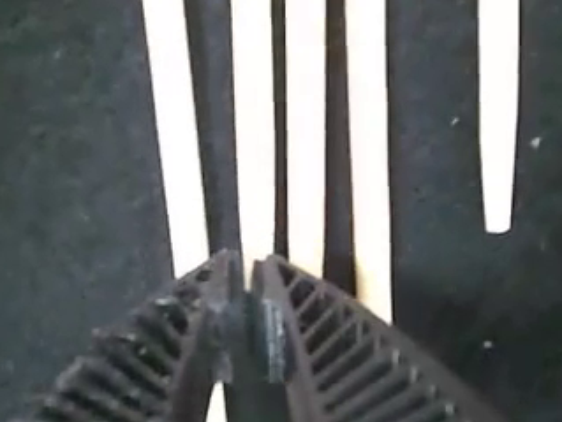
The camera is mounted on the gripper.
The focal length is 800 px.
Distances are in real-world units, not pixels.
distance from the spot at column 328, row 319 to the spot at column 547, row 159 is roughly 1.8 inches
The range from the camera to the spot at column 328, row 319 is 4.5 inches.
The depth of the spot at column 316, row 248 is 5.2 inches.
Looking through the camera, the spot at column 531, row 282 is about 5.4 inches away.
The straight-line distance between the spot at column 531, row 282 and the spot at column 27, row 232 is 3.3 inches.
